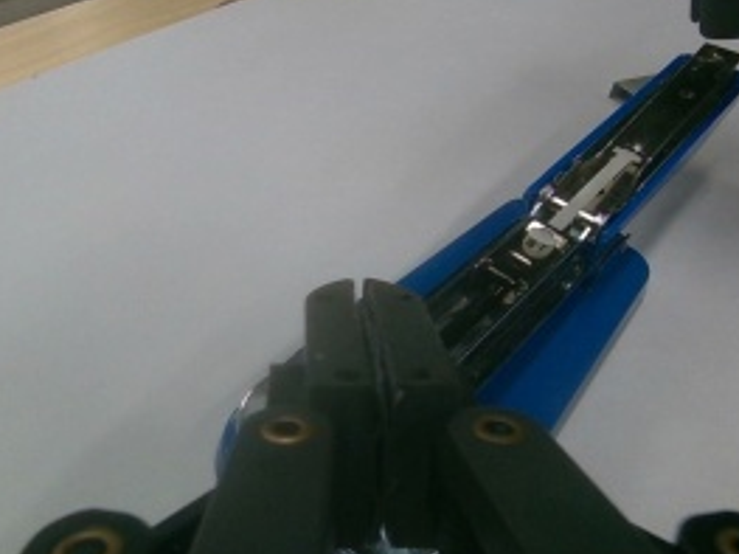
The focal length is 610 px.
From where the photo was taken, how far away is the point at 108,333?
0.158 m

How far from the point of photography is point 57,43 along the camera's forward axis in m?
0.312

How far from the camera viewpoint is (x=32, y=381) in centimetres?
14.5

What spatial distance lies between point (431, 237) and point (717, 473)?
0.100 m

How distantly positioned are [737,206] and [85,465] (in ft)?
0.757

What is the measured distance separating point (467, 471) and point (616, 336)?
0.127 m

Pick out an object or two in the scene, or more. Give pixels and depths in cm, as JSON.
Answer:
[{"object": "glossy blue stapler", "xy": [560, 338], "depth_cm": 16.3}]

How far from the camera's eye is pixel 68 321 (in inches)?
6.26

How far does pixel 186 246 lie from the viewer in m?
0.186

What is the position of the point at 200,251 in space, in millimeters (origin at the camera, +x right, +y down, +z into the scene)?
(-52, -8, 185)

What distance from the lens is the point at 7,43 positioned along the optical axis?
30.7 centimetres

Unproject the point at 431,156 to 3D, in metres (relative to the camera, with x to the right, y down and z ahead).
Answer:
(0.023, -0.045, 0.235)

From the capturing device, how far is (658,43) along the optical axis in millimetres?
326

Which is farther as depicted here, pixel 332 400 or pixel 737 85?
pixel 737 85

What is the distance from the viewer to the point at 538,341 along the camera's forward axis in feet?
0.519

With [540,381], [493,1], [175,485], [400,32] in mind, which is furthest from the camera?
[493,1]

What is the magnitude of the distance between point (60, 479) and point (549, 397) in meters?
0.116

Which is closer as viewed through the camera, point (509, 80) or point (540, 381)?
point (540, 381)
